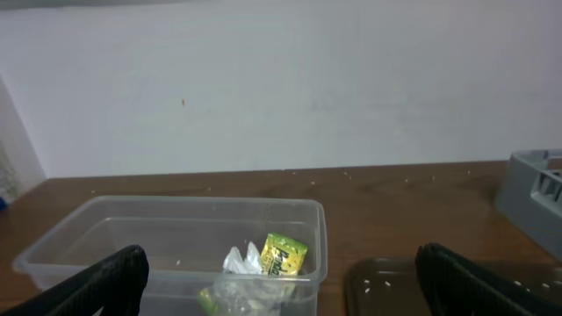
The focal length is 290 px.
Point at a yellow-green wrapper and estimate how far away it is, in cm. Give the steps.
Location: (284, 253)
Edges: (262, 250), (301, 264)
Size in pixels = sqrt((301 - 262)**2 + (264 - 250)**2) = 41 px
Actual size ~ 5.4 cm
Distance = focal length * actual size / size in pixels = 290 * 5.4 / 41 = 38.2 cm
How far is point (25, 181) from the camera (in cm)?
62.3
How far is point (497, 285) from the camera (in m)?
0.065
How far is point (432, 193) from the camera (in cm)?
55.3
